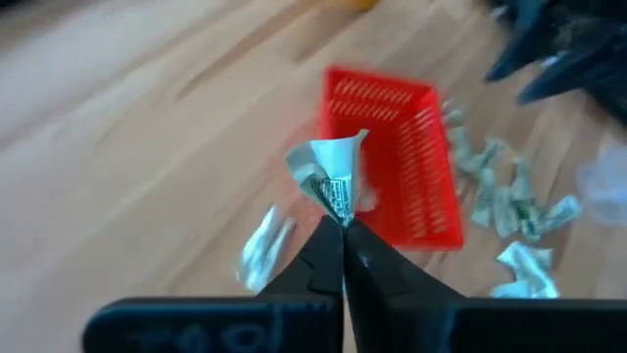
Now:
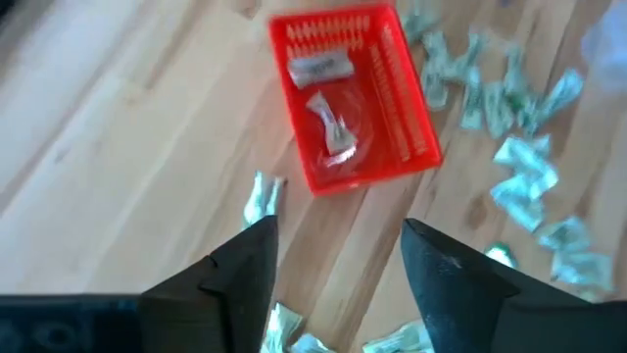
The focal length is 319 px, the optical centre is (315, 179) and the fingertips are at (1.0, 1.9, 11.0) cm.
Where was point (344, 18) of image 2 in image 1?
[390, 87]
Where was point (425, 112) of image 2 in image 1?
[452, 197]
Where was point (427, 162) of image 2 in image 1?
[449, 244]
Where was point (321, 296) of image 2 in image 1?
out of view
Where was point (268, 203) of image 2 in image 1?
[271, 246]
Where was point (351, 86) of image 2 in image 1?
[373, 152]
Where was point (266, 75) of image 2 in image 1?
[301, 119]
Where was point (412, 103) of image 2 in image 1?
[440, 186]
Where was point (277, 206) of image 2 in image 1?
[281, 252]
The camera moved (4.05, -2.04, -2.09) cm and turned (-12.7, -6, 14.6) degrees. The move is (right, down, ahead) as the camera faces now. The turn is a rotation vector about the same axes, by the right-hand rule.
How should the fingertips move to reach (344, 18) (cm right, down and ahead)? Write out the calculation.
Match in image 1: (390, 87)
Lens distortion: small
With the camera's turn undone = (390, 87) rotated by (12.7, 6, -14.6) degrees = (397, -23)
Parallax in x = 397 − 344 = 53 px
Pixels from centre = 397 − 315 = 82 px
Depth = (focal length × move right − pixels from centre × move ahead) ÷ parallax = (319 × 4.05 − 82 × (-2.09)) ÷ 53 = (1291.95 − (-171.38)) ÷ 53 = 1463.33 ÷ 53 = 27.6 cm
Right of the camera = (x − centre x) × depth ÷ focal length = (344 − 315) × 27.6 ÷ 319 = 2.5 cm
Down from the camera = (y − centre y) × depth ÷ focal length = (18 − 179) × 27.6 ÷ 319 = -13.9 cm
From the fingertips = (right, down, depth) − fingertips = (2.5, -13.9, 27.6) − (1.0, 1.9, 11.0) = (1.5, -15.8, 16.6) cm
Between the fingers? no
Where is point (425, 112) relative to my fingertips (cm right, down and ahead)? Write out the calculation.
Match in image 1: (452, 197)
Lens distortion: small
With the camera's turn undone = (452, 197) rotated by (12.7, 6, -14.6) degrees = (488, 83)
Parallax in x = 488 − 425 = 63 px
Pixels from centre = 488 − 315 = 173 px
Depth = (focal length × move right − pixels from centre × move ahead) ÷ parallax = (319 × 4.05 − 173 × (-2.09)) ÷ 63 = (1291.95 − (-361.57)) ÷ 63 = 1653.52 ÷ 63 = 26.2 cm
Right of the camera = (x − centre x) × depth ÷ focal length = (425 − 315) × 26.2 ÷ 319 = 9.0 cm
Down from the camera = (y − centre y) × depth ÷ focal length = (112 − 179) × 26.2 ÷ 319 = -5.5 cm
From the fingertips = (right, down, depth) − fingertips = (9.0, -5.5, 26.2) − (1.0, 1.9, 11.0) = (8.0, -7.4, 15.2) cm
Between the fingers? no
